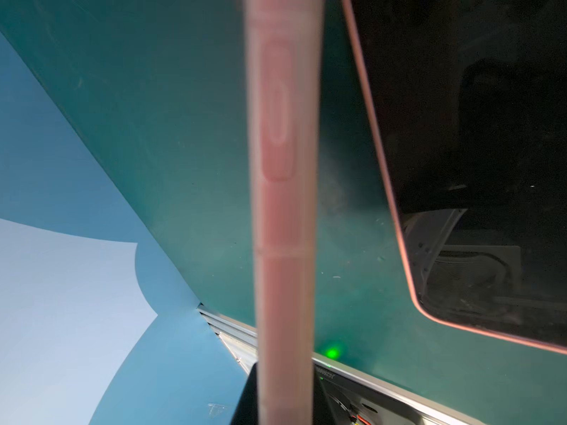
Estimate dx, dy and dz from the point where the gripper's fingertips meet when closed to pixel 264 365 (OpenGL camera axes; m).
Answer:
(-0.007, 0.020, 0.035)

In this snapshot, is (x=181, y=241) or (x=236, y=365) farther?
(x=236, y=365)

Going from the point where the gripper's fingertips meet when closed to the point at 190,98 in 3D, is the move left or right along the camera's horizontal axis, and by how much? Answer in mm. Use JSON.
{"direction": "left", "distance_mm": 61}

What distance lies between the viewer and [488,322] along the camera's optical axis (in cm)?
10.3

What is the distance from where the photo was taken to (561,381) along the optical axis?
0.102 meters

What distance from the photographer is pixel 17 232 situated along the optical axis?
11.63 inches

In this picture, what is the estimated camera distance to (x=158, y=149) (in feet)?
0.712

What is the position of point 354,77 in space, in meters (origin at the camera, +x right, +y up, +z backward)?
(0.026, 0.046, -0.090)

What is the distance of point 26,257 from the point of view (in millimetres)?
300

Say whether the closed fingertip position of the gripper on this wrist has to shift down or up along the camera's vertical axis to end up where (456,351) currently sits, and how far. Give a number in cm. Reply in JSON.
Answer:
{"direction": "down", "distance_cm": 2.0}

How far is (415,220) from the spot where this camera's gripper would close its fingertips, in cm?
7.6

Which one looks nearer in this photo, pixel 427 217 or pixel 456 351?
pixel 427 217

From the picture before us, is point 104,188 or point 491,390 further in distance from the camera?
point 104,188

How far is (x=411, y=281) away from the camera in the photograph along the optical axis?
0.390 ft

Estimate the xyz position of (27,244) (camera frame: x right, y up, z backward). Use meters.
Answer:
(-0.317, -0.037, -0.301)

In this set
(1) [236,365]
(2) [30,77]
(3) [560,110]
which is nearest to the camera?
(3) [560,110]

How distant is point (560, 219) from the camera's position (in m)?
0.070

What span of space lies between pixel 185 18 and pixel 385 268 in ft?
0.526

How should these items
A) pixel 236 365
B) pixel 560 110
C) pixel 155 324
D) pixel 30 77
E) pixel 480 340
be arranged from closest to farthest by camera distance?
pixel 560 110, pixel 480 340, pixel 30 77, pixel 155 324, pixel 236 365

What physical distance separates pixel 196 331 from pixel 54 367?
7.51 inches

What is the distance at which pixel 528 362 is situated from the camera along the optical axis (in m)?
0.108

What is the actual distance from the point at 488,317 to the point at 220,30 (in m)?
0.173

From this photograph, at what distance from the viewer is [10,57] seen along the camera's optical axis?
0.971ft

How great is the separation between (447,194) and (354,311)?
0.376 ft

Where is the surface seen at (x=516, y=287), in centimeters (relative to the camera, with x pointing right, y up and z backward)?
(9.0, -2.7, -8.8)

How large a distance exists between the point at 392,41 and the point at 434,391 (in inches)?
8.21

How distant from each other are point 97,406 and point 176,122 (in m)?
0.409
